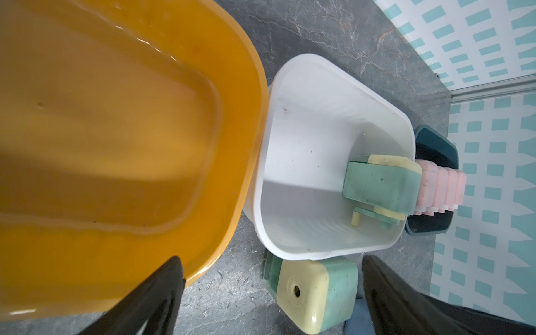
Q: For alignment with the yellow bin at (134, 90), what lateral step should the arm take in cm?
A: left: 10.2
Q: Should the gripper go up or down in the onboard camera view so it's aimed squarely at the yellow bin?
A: up
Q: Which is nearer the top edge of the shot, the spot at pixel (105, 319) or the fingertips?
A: the fingertips
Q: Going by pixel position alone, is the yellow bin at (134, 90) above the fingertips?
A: yes
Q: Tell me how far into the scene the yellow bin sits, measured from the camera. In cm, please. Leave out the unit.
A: 14.1
